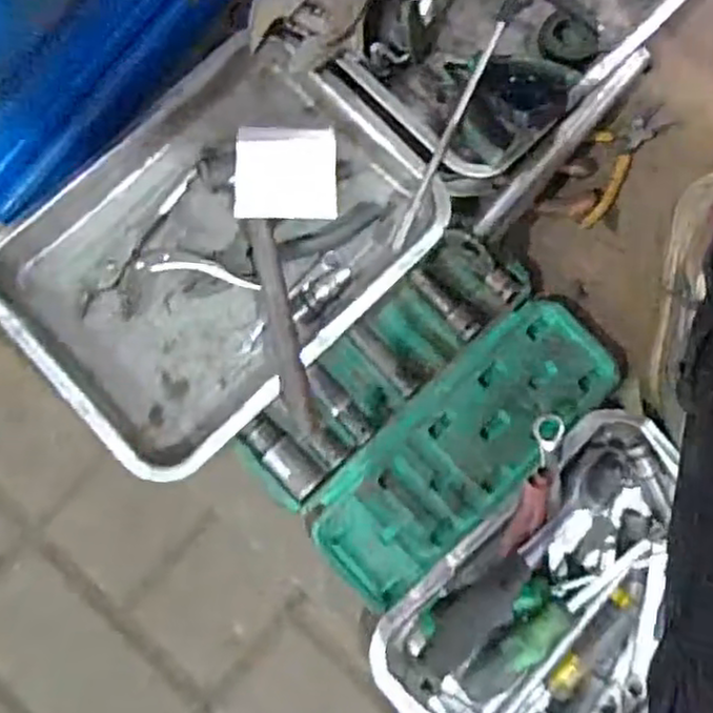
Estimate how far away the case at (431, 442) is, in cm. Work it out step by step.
Opposite edges: (316, 546), (563, 303)
True size ≈ 30.0 cm
Apparent size = sqrt((563 - 316)^2 + (546 - 303)^2) = 346 px
Focal length ≈ 740 px
Depth = focal length * true size / apparent size = 740 * 30.0 / 346 = 64.2 cm
